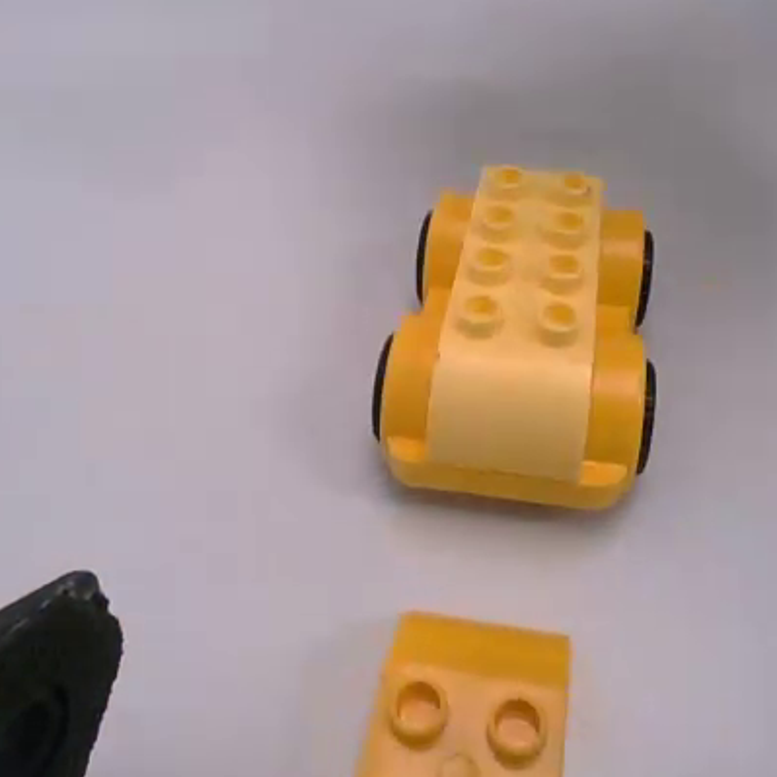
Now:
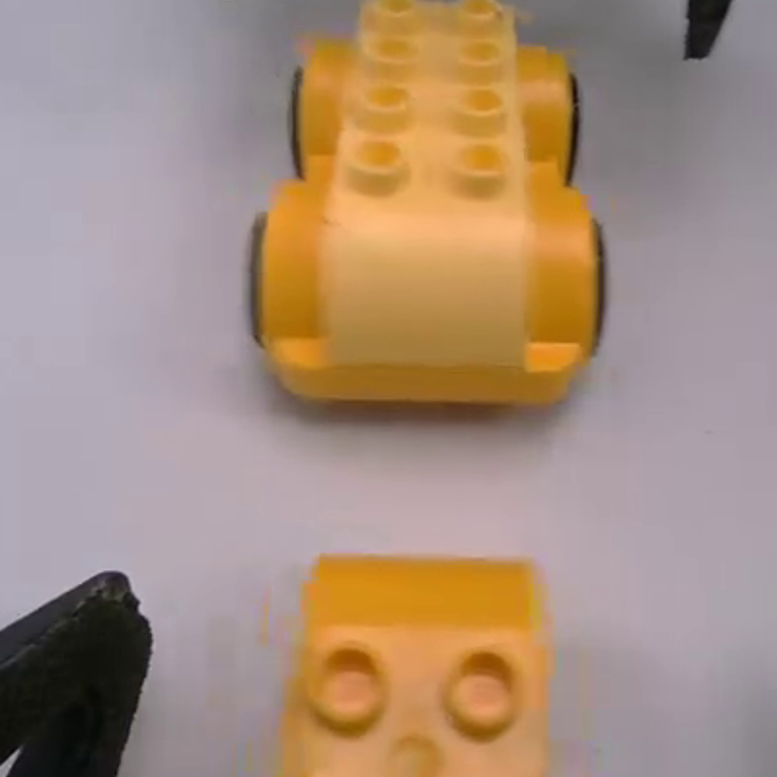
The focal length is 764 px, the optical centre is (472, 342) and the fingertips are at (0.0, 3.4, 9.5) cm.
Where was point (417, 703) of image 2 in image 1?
[467, 731]
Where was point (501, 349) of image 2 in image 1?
[560, 465]
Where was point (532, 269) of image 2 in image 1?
[591, 404]
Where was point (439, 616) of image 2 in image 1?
[491, 667]
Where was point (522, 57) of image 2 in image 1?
[605, 222]
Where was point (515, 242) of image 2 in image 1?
[580, 382]
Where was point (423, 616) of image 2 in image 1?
[478, 666]
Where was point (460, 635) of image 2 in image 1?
[505, 684]
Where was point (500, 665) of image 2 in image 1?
[532, 712]
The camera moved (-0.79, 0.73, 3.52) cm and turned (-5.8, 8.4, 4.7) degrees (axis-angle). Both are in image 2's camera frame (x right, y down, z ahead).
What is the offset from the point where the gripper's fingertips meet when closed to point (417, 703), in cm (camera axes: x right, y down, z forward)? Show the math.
Same point in image 1: (467, 731)
Lens distortion: small
With the camera's turn undone = (467, 731) rotated by (5.8, -8.4, -4.7) degrees = (385, 645)
Parallax in y = 645 - 703 = -58 px
Pixels from centre = 645 - 342 = 303 px
Depth = (focal length × move down - pixels from centre × move ahead) / parallax = (764 × 0.73 - 303 × 3.52) / (-58) = (557.72 - 1066.56) / (-58) = -508.84 / (-58) = 8.8 cm
Right of the camera = (x - centre x) × depth / focal length = (417 - 472) × 8.8 / 764 = -0.6 cm
Down from the camera = (y - centre y) × depth / focal length = (703 - 342) × 8.8 / 764 = 4.2 cm
From the fingertips = (right, down, depth) - fingertips = (-0.6, 4.2, 8.8) - (0.0, 3.4, 9.5) = (-0.6, 0.8, -0.7) cm
If I closed now, would that point be between the fingertips? yes
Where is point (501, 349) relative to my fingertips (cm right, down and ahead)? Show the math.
Same point in image 1: (560, 465)
Lens distortion: small
With the camera's turn undone = (560, 465) rotated by (5.8, -8.4, -4.7) degrees = (454, 383)
Parallax in x = 454 - 501 = -47 px
Pixels from centre = 454 - 472 = -18 px
Depth = (focal length × move right - pixels from centre × move ahead) / parallax = (764 × (-0.79) - (-18) × 3.52) / (-47) = (-603.56 - (-63.36)) / (-47) = -540.2 / (-47) = 11.5 cm
Right of the camera = (x - centre x) × depth / focal length = (501 - 472) × 11.5 / 764 = 0.4 cm
Down from the camera = (y - centre y) × depth / focal length = (349 - 342) × 11.5 / 764 = 0.1 cm
From the fingertips = (right, down, depth) - fingertips = (0.4, 0.1, 11.5) - (0.0, 3.4, 9.5) = (0.4, -3.3, 2.0) cm
If I closed now, would that point be between the fingertips? no
